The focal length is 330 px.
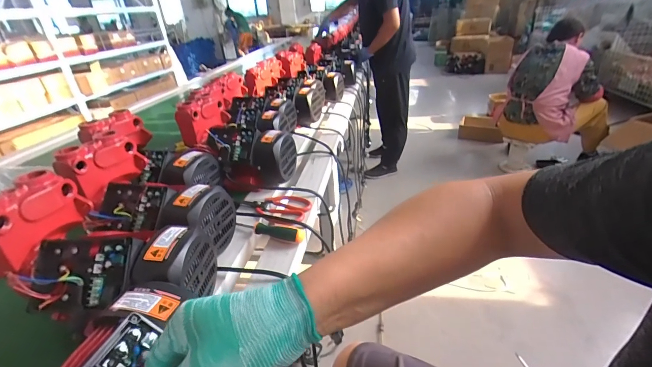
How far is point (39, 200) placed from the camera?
1.387 feet

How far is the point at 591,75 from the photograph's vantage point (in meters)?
1.678

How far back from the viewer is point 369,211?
6.082 feet

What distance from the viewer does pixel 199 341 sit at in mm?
232

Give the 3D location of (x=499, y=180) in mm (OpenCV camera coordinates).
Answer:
(180, -3, 340)

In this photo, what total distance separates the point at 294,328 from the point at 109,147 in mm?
497

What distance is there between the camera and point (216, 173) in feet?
2.345

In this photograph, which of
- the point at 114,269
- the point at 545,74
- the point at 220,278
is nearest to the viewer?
the point at 114,269

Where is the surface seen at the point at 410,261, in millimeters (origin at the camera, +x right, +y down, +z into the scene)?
(76, 70, 295)

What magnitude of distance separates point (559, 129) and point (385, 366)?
1.759 meters

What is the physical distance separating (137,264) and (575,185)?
46.1 centimetres

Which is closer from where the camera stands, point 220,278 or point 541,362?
point 220,278

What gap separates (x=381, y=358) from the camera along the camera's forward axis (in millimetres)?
588

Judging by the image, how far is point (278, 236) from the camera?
593 millimetres

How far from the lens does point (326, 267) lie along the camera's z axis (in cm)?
28.0

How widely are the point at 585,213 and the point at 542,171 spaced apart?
2.59 inches

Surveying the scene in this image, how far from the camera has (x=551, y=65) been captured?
1.658 m

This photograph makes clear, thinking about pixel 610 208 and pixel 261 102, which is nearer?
pixel 610 208

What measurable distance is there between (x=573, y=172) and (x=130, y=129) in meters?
0.772

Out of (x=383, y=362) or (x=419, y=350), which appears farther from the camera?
(x=419, y=350)

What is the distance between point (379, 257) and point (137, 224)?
1.353 feet

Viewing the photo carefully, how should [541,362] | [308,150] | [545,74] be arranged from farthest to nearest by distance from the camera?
[545,74]
[541,362]
[308,150]

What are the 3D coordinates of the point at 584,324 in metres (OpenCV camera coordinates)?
(0.925, 0.503, 1.170)
